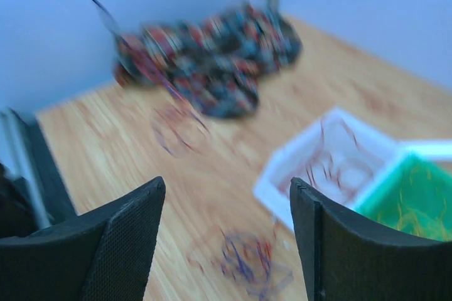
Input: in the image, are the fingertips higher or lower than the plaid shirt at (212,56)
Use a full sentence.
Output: The fingertips are lower in the image.
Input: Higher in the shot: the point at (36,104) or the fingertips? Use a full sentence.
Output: In the shot, the point at (36,104) appears higher than the fingertips.
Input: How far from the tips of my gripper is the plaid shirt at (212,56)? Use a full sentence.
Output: The straight-line distance between the gripper tips and the plaid shirt at (212,56) is 44.4 centimetres.
